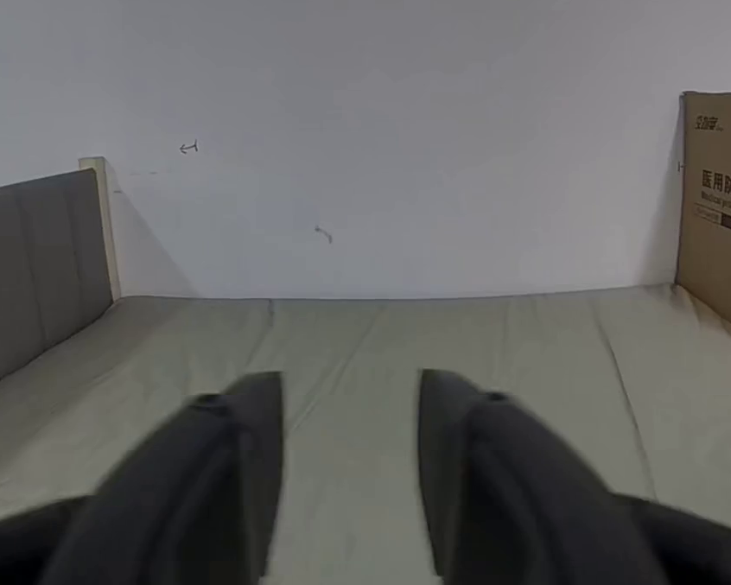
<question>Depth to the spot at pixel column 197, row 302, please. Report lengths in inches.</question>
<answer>47.2 in.</answer>
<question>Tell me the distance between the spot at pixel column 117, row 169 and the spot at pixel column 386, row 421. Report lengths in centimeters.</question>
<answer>93.6 cm.</answer>
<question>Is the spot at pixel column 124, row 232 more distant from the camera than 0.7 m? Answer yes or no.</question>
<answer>Yes.</answer>
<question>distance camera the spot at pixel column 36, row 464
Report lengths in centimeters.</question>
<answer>57.5 cm.</answer>
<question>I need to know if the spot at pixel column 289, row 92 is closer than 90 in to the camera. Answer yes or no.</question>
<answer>Yes.</answer>
